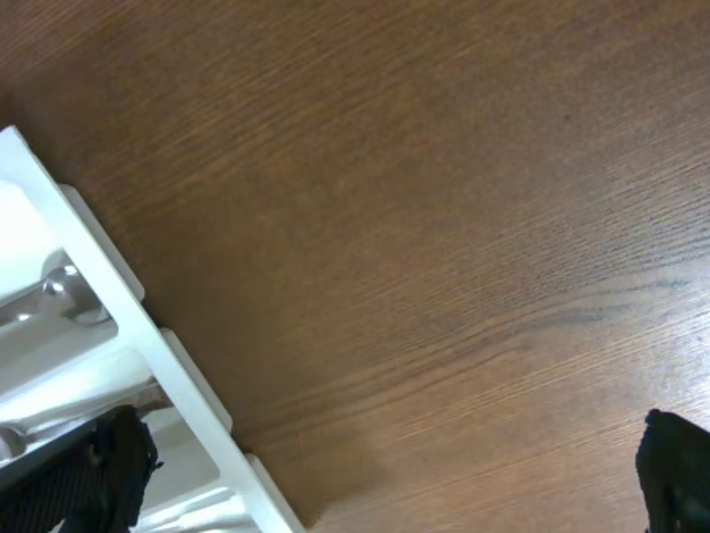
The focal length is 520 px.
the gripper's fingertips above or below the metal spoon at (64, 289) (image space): below
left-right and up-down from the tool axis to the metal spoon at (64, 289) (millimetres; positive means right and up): [-207, -87]
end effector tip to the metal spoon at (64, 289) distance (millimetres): 306
